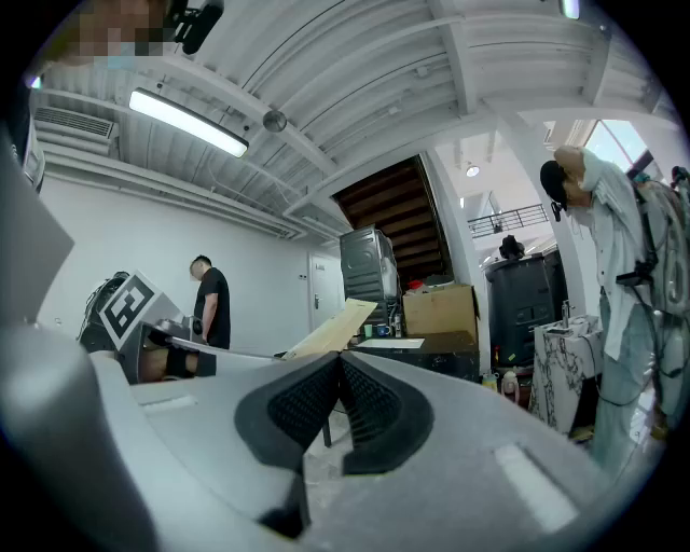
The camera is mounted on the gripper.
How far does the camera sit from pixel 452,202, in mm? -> ~1264mm.
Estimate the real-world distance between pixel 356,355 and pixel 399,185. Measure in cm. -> ~242.3cm.
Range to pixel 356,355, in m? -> ~0.100m.
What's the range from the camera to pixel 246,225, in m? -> ~2.516m.
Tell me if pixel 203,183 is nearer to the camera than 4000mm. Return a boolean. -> True
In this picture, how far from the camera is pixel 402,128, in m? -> ~1.335m.
